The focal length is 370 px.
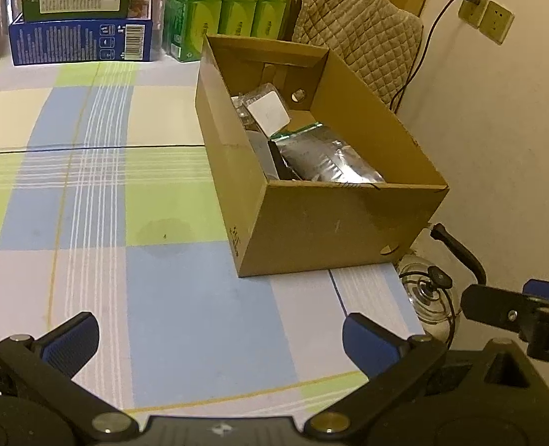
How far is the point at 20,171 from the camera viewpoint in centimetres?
39.8

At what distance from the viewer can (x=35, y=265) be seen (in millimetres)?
324

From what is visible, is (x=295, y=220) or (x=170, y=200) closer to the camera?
(x=295, y=220)

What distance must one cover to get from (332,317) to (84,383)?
0.25 meters

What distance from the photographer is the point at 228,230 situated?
419 millimetres

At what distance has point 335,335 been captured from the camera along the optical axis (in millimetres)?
371

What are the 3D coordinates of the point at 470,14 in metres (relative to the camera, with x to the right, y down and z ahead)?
(0.529, -0.532, 0.765)

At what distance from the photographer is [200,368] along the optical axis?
0.31m

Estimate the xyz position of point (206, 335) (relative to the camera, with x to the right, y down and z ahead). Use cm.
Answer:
(-6.2, 10.5, 33.4)

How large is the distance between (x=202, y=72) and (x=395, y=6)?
2.226 feet

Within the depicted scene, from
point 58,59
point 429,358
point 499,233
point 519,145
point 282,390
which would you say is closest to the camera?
point 429,358

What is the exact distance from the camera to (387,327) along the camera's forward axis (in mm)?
394

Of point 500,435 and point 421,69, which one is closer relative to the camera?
point 500,435

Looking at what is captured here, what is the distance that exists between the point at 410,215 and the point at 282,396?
0.23m

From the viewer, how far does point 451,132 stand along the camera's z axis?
90.7 cm

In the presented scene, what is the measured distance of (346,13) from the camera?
2.723 ft

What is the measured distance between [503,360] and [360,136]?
1.556 feet

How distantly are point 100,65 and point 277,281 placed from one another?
0.53 metres

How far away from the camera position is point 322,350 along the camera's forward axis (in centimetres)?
35.6

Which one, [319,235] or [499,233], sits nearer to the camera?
[319,235]

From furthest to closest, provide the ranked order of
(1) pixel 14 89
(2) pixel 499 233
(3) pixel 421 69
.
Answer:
(3) pixel 421 69, (2) pixel 499 233, (1) pixel 14 89

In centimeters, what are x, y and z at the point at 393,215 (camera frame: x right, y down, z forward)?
(12.5, -0.8, 37.8)

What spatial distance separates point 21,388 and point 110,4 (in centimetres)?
68.5
